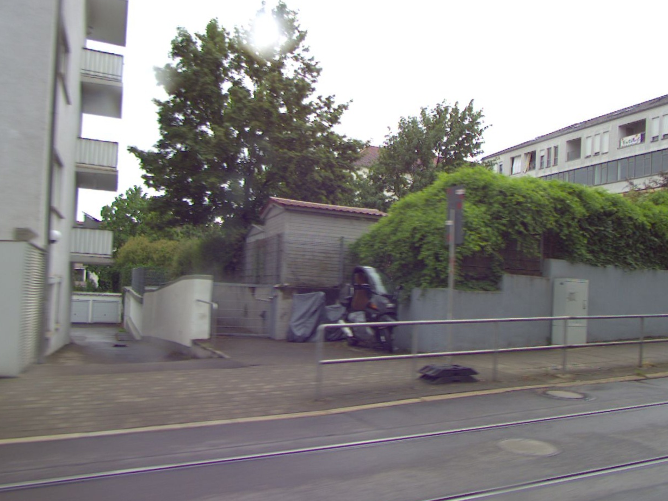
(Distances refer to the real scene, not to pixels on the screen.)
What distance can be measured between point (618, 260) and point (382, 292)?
6.60 metres

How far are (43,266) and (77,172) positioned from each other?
9.73 metres

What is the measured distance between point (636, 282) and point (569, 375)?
23.0 feet

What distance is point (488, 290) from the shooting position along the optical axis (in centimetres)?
1142

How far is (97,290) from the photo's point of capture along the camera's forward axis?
49941 mm

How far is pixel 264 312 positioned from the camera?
14.0m

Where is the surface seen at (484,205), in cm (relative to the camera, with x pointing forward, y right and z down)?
(1170, 320, -92)

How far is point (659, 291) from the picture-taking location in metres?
14.7

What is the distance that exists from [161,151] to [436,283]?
12432 millimetres

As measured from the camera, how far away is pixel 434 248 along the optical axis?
1108 cm

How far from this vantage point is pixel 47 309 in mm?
12474

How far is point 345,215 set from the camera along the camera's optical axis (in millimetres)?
14607

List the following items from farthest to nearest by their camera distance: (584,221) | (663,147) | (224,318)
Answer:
1. (663,147)
2. (224,318)
3. (584,221)

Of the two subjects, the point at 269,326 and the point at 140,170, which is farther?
the point at 140,170

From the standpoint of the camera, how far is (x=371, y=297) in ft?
36.2

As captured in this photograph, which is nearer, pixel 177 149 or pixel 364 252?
pixel 364 252

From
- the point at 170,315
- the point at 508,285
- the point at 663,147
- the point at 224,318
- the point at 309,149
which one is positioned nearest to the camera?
the point at 508,285

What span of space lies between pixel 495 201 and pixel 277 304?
568cm

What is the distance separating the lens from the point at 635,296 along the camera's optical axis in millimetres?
14040

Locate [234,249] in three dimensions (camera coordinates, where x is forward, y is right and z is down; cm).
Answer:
(1780, -336, -4)

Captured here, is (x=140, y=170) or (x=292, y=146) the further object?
(x=140, y=170)

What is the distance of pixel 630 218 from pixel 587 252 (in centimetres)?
196

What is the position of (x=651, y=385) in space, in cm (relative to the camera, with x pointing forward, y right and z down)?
(782, 451, 185)
